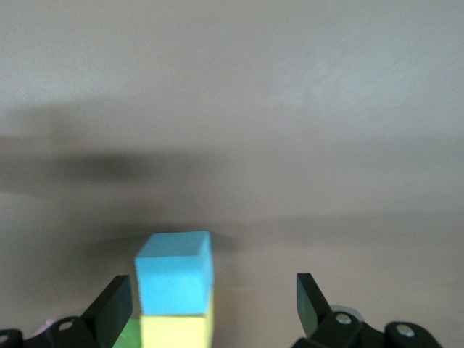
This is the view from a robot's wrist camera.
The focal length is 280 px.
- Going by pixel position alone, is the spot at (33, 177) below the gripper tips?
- No
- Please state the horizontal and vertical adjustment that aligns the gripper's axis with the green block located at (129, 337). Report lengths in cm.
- Left by 9.7 centimeters, down by 12.3 centimeters
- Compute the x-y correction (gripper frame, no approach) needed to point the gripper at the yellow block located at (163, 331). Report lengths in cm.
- Left by 5.2 centimeters, down by 9.3 centimeters
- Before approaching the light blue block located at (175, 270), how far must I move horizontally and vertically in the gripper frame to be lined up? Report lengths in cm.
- Left by 4.0 centimeters, down by 3.3 centimeters
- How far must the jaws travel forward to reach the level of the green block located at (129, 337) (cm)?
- 11.3 centimeters
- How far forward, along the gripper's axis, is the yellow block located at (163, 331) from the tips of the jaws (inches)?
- 3.2 inches
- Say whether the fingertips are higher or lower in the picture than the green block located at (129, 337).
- Higher
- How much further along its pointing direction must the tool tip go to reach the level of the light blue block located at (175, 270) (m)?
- 0.079 meters
